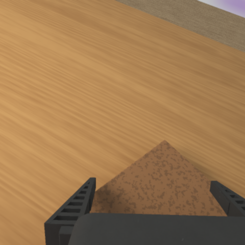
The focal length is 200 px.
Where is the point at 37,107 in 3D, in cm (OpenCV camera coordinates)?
(-11.2, -2.0, 26.8)

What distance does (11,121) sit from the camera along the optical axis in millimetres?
245

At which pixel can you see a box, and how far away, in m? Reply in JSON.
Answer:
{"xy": [158, 187], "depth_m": 0.196}

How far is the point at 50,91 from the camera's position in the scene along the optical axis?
0.292 m

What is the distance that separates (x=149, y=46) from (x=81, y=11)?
0.653 feet

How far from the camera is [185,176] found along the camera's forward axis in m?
0.210

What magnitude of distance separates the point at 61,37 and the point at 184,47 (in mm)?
274

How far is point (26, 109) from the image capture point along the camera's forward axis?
0.262 metres

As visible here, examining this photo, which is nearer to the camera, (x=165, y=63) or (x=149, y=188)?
(x=149, y=188)

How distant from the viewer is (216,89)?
38.2cm

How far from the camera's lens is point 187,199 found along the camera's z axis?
7.63 inches

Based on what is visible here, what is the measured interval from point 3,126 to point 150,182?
18.0 centimetres

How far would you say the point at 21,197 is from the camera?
191 mm

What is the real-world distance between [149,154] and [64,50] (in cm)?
26.1

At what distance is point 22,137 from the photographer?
0.768 ft

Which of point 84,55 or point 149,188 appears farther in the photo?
point 84,55

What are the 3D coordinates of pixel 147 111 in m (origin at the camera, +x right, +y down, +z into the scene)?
(0.038, -0.017, 0.305)
